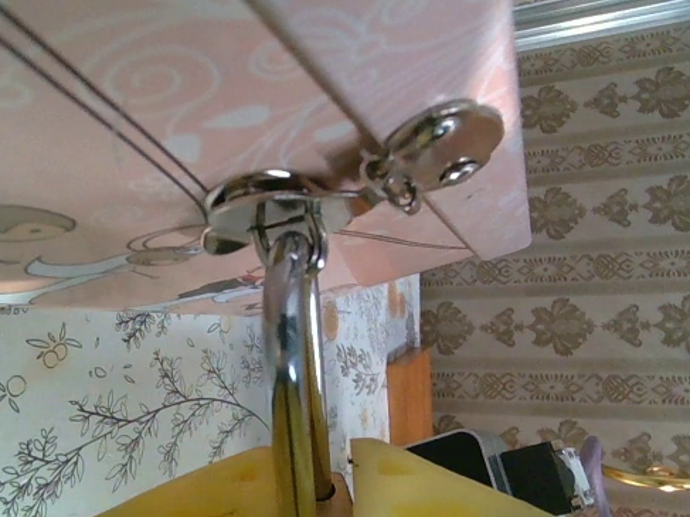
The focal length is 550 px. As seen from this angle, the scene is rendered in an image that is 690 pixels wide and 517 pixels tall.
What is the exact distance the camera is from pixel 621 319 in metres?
0.649

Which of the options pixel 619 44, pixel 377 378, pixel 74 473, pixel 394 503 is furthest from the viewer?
pixel 619 44

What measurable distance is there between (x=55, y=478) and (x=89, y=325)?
45mm

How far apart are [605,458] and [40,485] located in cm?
62.3

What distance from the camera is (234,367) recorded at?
24.8 cm

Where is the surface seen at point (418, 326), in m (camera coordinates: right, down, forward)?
(0.085, 0.079, 0.650)

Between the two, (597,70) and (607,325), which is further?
(597,70)

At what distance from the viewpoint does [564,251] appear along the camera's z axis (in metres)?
0.686

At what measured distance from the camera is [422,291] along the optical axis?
727 mm

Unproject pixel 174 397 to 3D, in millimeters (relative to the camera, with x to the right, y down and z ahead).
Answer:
(-65, 53, 204)

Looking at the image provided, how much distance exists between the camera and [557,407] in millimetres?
646

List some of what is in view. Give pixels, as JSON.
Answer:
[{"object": "pink illustrated tin box", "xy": [61, 57]}, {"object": "round metal hasp", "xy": [272, 199]}]

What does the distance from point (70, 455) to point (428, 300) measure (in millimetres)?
599

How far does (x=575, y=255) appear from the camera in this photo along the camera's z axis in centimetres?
68.1

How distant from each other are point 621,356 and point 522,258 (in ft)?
0.513

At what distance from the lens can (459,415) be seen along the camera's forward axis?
2.221 ft

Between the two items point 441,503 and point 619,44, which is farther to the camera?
point 619,44

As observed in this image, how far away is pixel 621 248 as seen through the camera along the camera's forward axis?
0.667 m
